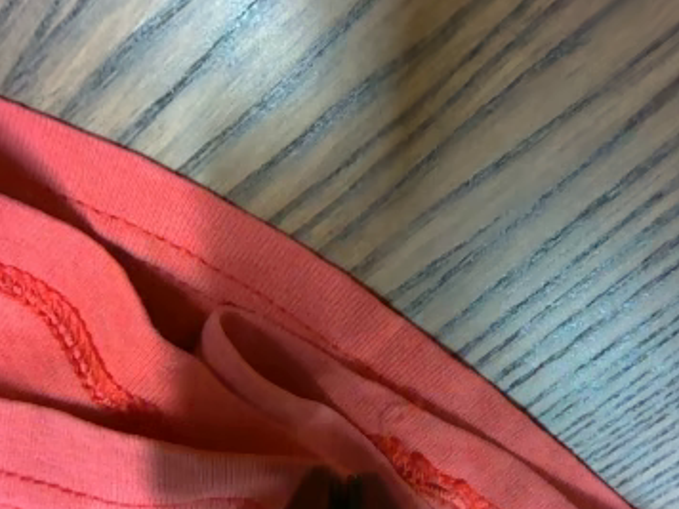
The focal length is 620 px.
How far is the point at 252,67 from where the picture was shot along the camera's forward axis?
0.098m

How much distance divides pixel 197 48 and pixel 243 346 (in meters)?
0.052

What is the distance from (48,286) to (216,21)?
2.19 inches

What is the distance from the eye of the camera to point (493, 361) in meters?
0.116

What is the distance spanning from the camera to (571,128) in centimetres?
9.9

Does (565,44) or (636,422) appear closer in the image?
(565,44)

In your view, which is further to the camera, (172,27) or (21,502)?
(21,502)

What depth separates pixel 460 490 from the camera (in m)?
0.122

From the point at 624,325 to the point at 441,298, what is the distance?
0.034 metres

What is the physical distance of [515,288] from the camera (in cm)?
11.0

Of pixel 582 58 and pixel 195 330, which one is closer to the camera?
pixel 582 58

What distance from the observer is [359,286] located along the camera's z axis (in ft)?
0.365

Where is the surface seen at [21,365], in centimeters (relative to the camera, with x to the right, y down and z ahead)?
(-6.1, 2.1, 11.7)

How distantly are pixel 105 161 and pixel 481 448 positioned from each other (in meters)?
0.088

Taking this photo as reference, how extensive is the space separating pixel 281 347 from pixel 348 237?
0.080 ft

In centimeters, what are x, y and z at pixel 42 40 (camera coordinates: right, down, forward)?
(-4.7, -3.4, 9.8)

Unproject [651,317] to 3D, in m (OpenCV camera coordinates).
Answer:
(0.056, 0.011, 0.111)

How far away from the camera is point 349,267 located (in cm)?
11.1

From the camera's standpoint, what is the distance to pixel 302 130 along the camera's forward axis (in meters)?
0.102

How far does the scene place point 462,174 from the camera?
10.3cm

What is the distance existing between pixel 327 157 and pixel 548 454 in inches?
2.91
